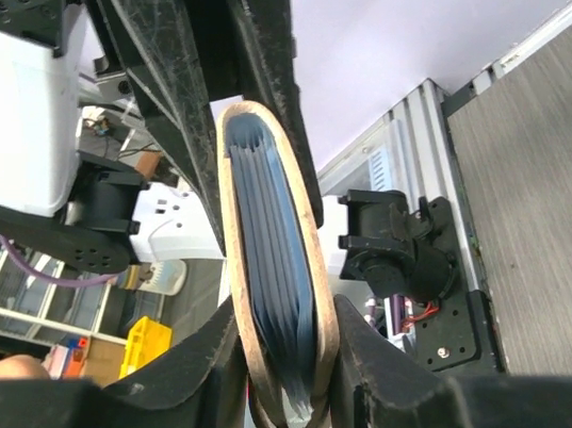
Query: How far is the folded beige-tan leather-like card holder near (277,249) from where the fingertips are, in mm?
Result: 48 millimeters
